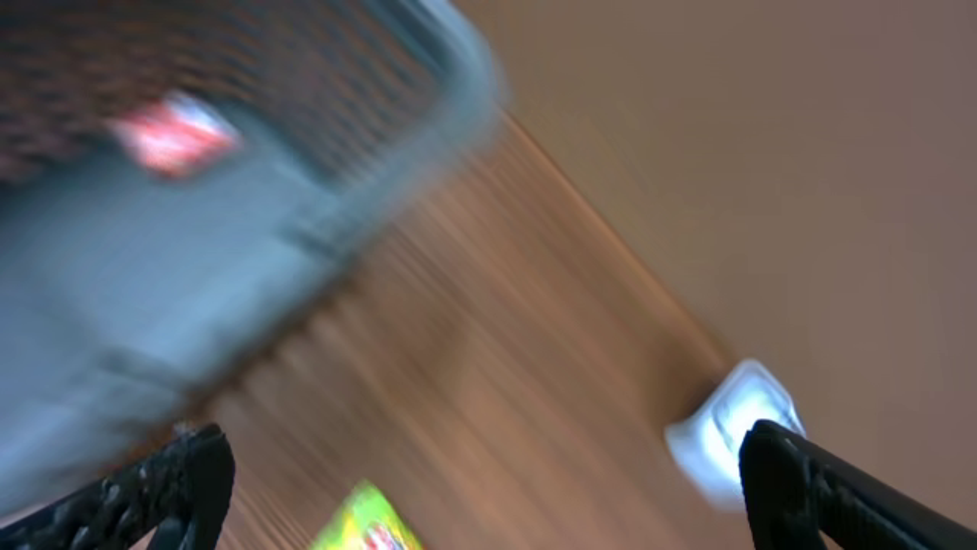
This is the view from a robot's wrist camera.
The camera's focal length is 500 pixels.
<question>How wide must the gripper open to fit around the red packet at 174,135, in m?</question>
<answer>Around 0.087 metres</answer>
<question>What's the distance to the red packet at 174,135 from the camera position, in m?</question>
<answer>Around 0.471 metres</answer>
